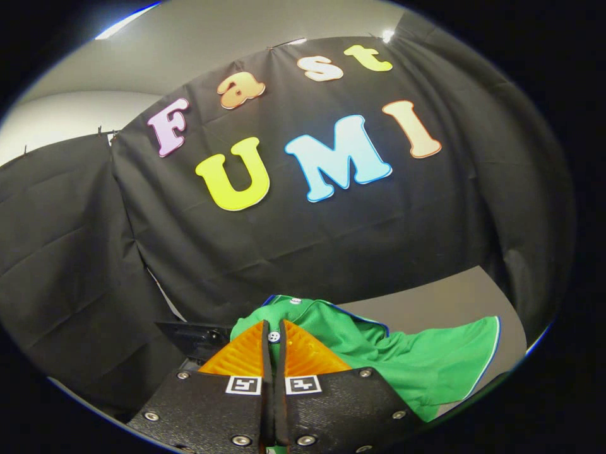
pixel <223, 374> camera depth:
2.6 inches
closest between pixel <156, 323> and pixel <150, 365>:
pixel <156, 323>
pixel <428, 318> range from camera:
9.2 inches
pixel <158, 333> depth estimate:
27.8 inches
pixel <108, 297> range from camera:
22.4 inches
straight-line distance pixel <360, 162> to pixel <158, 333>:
51.2 inches
